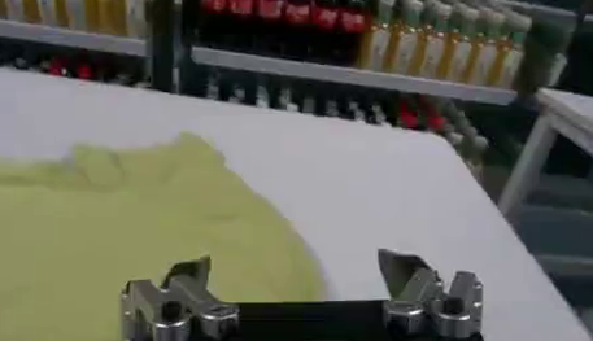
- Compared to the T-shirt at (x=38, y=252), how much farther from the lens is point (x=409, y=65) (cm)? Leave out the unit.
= 84.2
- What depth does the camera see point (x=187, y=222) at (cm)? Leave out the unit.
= 37.9
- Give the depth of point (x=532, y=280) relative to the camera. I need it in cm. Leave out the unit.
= 39.5
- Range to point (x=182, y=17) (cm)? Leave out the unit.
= 99.4
